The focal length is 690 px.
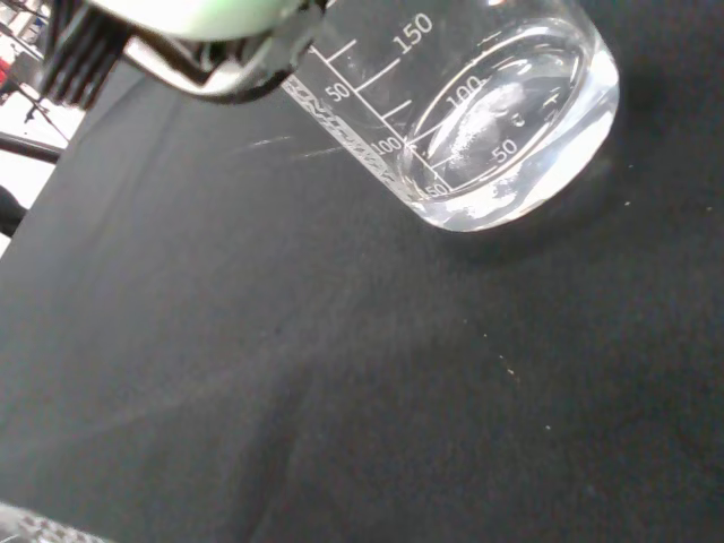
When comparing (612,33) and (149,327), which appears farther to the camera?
(149,327)

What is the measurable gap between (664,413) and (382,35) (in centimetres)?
9.0

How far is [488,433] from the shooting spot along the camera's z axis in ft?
0.470

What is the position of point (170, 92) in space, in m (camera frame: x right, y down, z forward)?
(-0.140, -0.130, 0.501)

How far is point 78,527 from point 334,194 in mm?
145

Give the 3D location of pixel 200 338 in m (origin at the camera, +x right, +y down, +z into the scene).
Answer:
(-0.061, 0.024, 0.255)

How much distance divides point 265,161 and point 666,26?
0.179 meters

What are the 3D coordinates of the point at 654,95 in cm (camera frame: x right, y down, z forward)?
(6.8, -4.2, 16.5)

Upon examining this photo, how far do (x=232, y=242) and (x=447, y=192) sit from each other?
0.138 metres

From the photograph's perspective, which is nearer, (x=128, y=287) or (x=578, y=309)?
(x=578, y=309)

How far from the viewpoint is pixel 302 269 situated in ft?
0.762

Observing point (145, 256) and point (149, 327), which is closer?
point (149, 327)

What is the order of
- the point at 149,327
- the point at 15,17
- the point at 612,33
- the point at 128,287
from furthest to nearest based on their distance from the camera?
the point at 15,17 > the point at 128,287 > the point at 149,327 > the point at 612,33

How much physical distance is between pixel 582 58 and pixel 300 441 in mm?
119

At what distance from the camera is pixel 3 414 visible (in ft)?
1.175

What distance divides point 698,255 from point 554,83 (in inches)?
2.05

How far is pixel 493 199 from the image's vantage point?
166 millimetres

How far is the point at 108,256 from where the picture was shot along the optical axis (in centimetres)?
38.7

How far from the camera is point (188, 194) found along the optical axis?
1.155 feet

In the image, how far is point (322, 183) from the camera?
25.7cm

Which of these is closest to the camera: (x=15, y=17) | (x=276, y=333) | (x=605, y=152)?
(x=605, y=152)

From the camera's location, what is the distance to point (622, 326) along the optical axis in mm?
136

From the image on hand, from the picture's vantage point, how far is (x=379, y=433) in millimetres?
164
